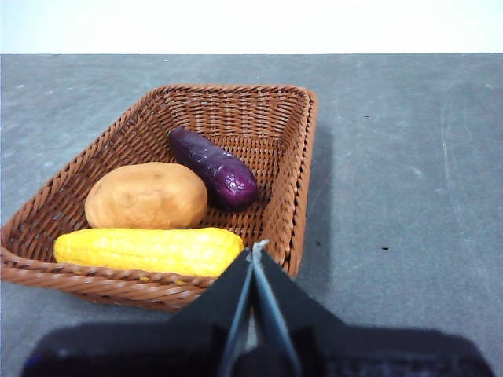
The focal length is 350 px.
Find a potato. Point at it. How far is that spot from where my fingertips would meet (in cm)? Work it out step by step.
Where the fingertips would meet: pixel (257, 255), depth ≈ 13.4 cm
Potato: pixel (151, 195), depth ≈ 24.8 cm
Forward = object depth - fingertip depth = 24.8 - 13.4 = 11.4 cm
Right of the fingertips ≈ -7.4 cm
Down from the fingertips ≈ -2.0 cm
Straight-line distance = √(forward² + right² + down²) = √(11.4² + (-7.4)² + (-2.0)²) = 13.7 cm
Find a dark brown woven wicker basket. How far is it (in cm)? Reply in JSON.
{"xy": [264, 123], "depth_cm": 41.2}
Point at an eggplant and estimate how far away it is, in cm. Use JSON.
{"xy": [229, 180], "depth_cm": 28.8}
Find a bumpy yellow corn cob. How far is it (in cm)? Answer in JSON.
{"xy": [203, 251], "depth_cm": 21.8}
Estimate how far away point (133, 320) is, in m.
0.241
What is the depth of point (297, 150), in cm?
28.9
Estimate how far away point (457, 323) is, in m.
0.231
